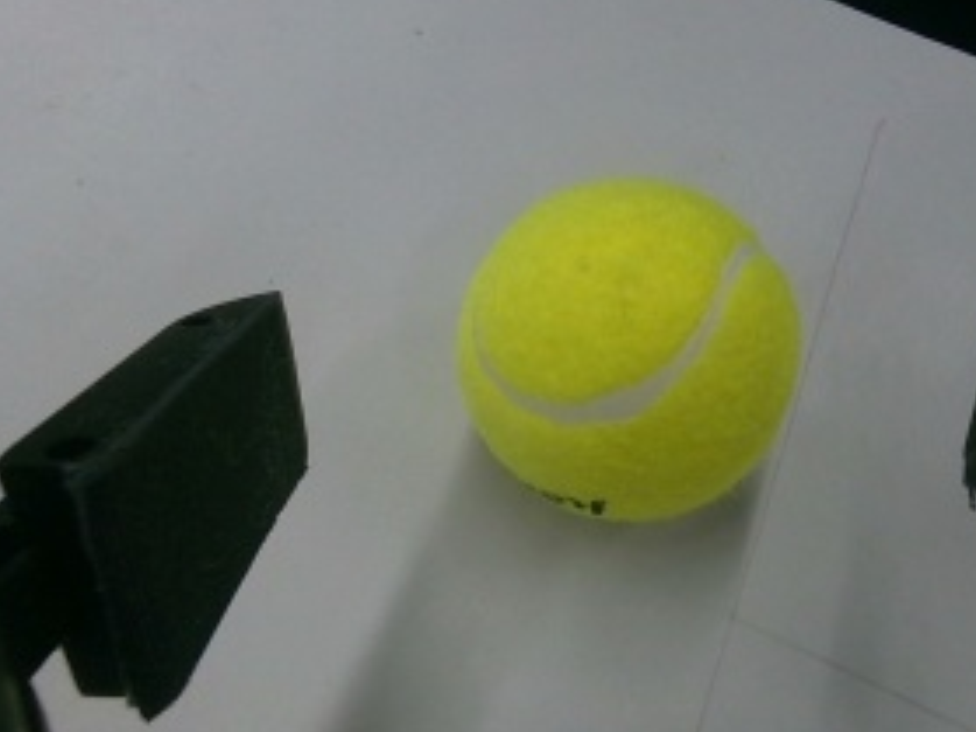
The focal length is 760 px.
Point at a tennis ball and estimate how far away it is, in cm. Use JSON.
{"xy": [631, 313], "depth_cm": 12.1}
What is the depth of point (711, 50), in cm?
26.6
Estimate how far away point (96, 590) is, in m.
0.063
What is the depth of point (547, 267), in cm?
12.6
